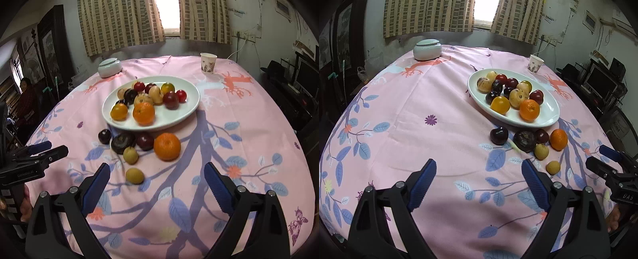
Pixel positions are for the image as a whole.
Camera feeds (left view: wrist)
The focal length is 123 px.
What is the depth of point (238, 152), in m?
0.189
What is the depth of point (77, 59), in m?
1.206
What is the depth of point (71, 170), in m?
0.203
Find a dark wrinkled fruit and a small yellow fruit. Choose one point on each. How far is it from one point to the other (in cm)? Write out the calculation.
Dark wrinkled fruit: at (122, 143), depth ≈ 21.8 cm
Small yellow fruit: at (134, 175), depth ≈ 17.0 cm
Offset across the image ≈ 5.4 cm
Depth offset = 21.8 - 17.0 = 4.8 cm
Total distance = sqrt(offset across the image^2 + depth offset^2) = sqrt(5.4^2 + 4.8^2) = 7.2 cm
